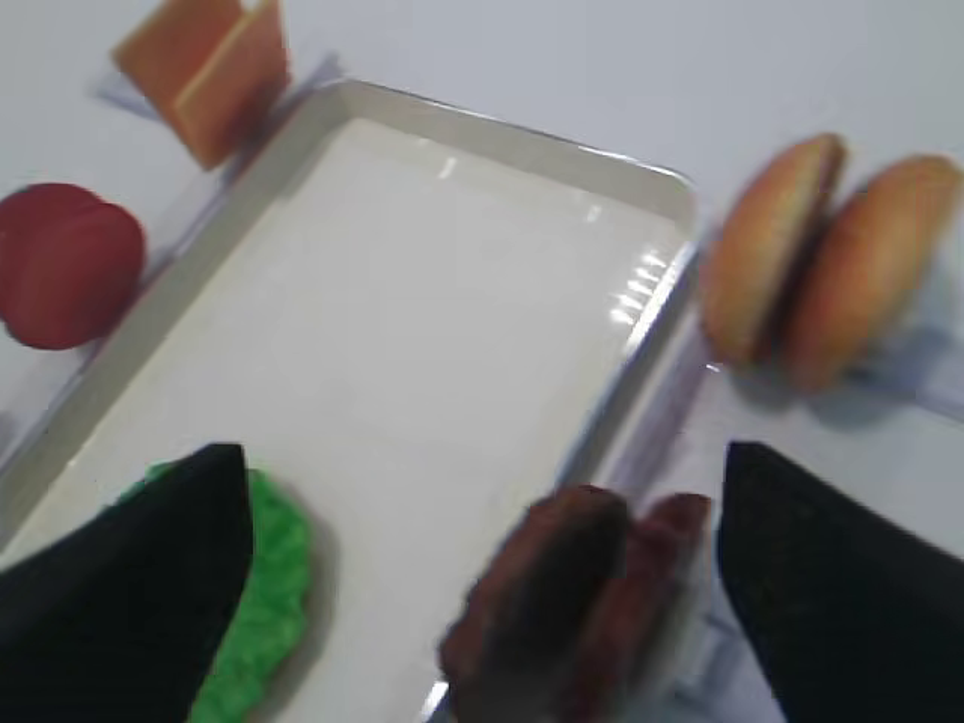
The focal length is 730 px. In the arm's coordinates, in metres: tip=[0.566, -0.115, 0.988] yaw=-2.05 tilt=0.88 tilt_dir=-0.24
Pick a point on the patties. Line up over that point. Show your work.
Patties: at (580, 610)
Where the gripper would land: (585, 590)
Error right in the picture ≈ -0.002 m
Error up in the picture ≈ -0.005 m
Picture right, in the arm's axes = (cos(yaw), sin(yaw)) = (cos(-2.05), sin(-2.05)) = (-0.461, -0.887)
Picture up, in the arm's axes = (-sin(yaw), cos(yaw)) = (0.887, -0.461)
Move = error right × picture right + error up × picture up = -0.002 × (-0.461, -0.887) + (-0.005) × (0.887, -0.461) = (-0.004, 0.004) m
Target = tip + move = (0.566, -0.115) + (-0.004, 0.004) = (0.562, -0.111) m
Length of the move = √((-0.004)² + 0.004²) = 0.006 m
Lined up before moving (within 0.02 m)? 0.006 < 0.02, so yes
